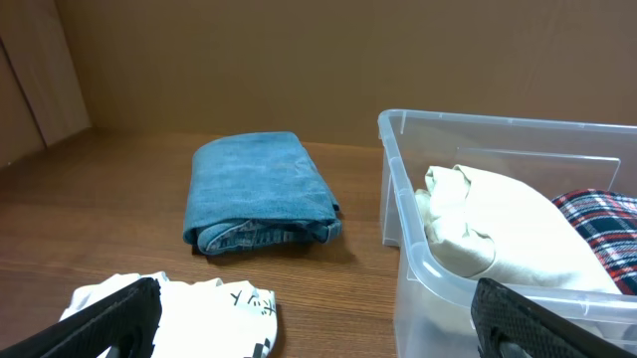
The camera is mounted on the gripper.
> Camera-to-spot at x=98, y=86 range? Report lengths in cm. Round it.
~61 cm
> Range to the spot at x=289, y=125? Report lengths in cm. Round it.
~61 cm
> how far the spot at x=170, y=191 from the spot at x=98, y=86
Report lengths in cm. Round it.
~33 cm
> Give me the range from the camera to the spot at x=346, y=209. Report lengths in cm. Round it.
~43 cm
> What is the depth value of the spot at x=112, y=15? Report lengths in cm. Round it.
~55 cm
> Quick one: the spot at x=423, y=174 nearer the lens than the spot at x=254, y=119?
yes
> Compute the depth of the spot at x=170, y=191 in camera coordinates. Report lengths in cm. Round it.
~45 cm
